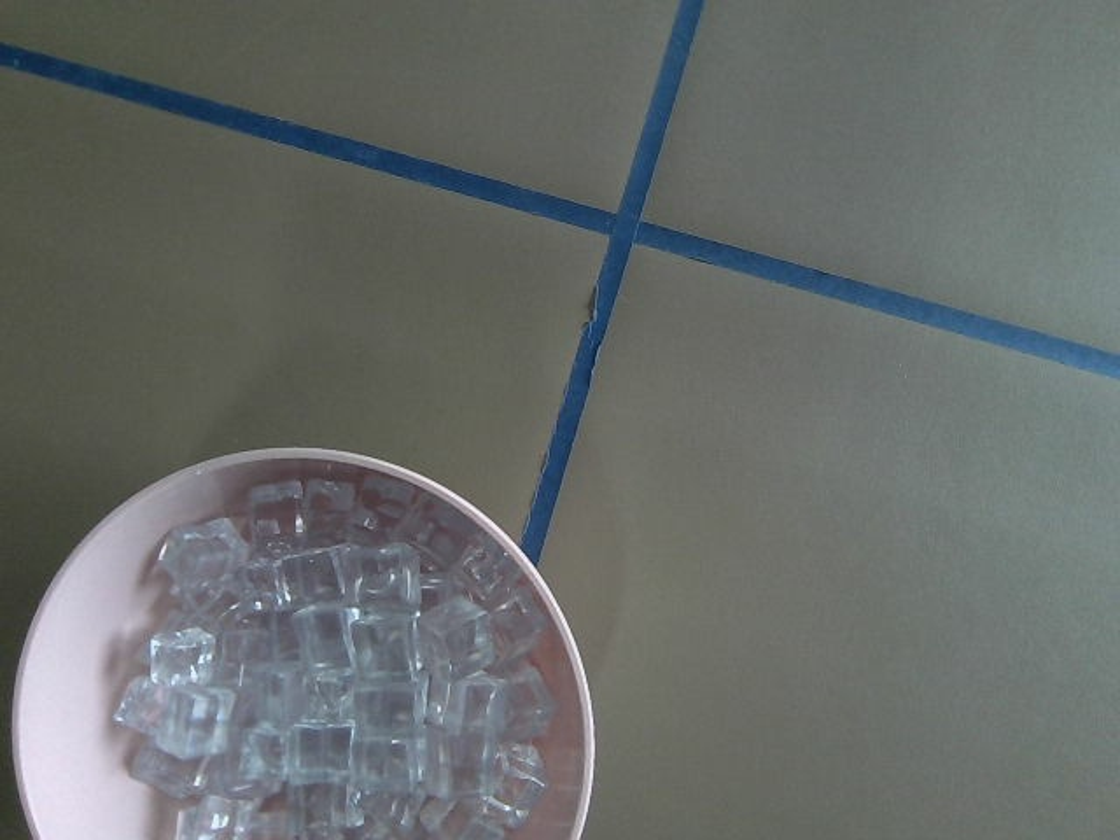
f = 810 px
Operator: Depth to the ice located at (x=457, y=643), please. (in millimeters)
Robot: 312 mm
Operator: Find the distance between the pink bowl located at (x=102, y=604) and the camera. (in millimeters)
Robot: 306 mm
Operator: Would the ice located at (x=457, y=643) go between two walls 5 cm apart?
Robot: yes
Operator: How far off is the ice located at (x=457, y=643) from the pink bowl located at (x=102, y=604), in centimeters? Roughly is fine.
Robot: 13 cm
